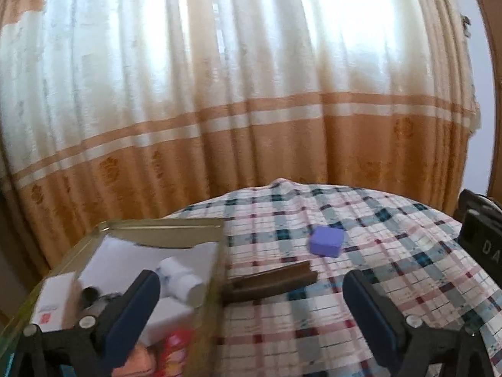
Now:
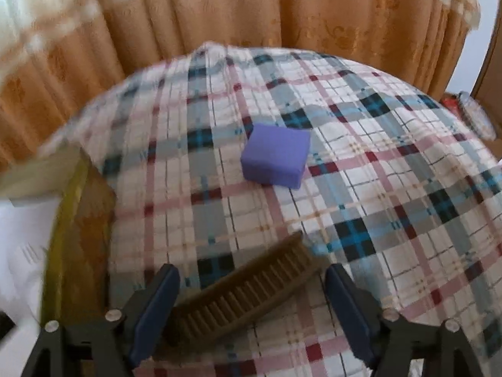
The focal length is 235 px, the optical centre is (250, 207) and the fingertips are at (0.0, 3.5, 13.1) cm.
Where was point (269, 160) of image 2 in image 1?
[322, 241]
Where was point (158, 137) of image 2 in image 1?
[257, 230]
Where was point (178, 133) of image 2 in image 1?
[269, 230]
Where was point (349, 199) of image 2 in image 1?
[364, 261]
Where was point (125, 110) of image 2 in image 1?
[230, 212]
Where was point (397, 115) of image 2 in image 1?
[396, 218]
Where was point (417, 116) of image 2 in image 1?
[409, 217]
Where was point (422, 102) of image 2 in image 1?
[415, 208]
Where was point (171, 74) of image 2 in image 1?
[259, 196]
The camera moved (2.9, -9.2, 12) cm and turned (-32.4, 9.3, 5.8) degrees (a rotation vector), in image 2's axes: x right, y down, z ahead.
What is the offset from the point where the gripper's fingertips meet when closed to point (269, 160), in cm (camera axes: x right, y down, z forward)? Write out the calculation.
Same point in image 1: (322, 241)
Lens distortion: small
With the camera's turn undone = (322, 241) rotated by (32.4, -9.3, -5.8) degrees = (282, 97)
Shift in y = 97 - 160 = -63 px
Pixels from centre = 97 - 207 = -110 px
Depth = (focal length · move down - pixels from centre · move ahead) / shift = (235 · (-9.2) - (-110) · 12) / (-63) = (-2162 - (-1320)) / (-63) = -842 / (-63) = 13.4 cm
Right of the camera = (x - centre x) · depth / focal length = (269 - 250) · 13.4 / 235 = 1.1 cm
Down from the camera = (y - centre y) · depth / focal length = (160 - 207) · 13.4 / 235 = -2.7 cm
From the fingertips = (right, down, depth) - fingertips = (1.1, -2.7, 13.4) - (0.0, 3.5, 13.1) = (1.1, -6.2, 0.3) cm
Would the fingertips close on that exact spot? no
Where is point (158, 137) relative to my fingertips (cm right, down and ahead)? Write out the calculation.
Same point in image 1: (257, 230)
Lens distortion: too large to triangulate
Depth ≈ 18.4 cm
Right of the camera ≈ -7.9 cm
Down from the camera ≈ -6.0 cm
From the fingertips = (right, down, depth) - fingertips = (-7.9, -6.0, 18.4) - (0.0, 3.5, 13.1) = (-7.9, -9.5, 5.3) cm
Would the fingertips close on that exact spot? no
